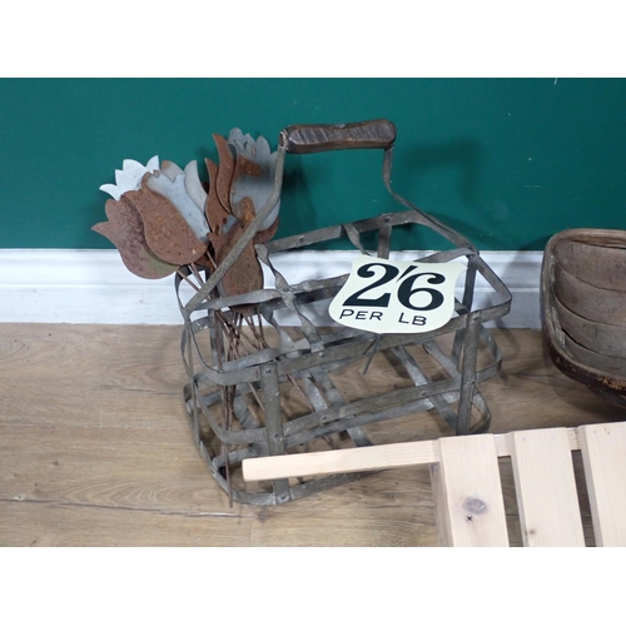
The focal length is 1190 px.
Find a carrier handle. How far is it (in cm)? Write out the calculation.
Position in the image: (337, 137)
Edge pixels: (279, 140), (395, 133)
Apparent size = √((395 - 279)² + (140 - 133)²) = 116 px
Physical size ≈ 12.5 cm
Depth = focal length · physical size / apparent size = 1190 · 12.5 / 116 = 128.2 cm
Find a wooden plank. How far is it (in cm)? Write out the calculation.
Position in the image: (339, 461)
Edge pixels: (244, 471), (435, 451)
Apparent size = √((435 - 244)² + (471 - 451)²) = 192 px
Physical size ≈ 19.8 cm
Depth = focal length · physical size / apparent size = 1190 · 19.8 / 192 = 122.7 cm
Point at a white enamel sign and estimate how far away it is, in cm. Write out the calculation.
Position in the image: (397, 296)
Edge pixels: (331, 302), (453, 289)
Apparent size = √((453 - 331)² + (302 - 289)²) = 123 px
Physical size ≈ 13.5 cm
Depth = focal length · physical size / apparent size = 1190 · 13.5 / 123 = 130.6 cm
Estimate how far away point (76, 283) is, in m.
1.639
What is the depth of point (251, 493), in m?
1.386
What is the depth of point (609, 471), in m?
1.244
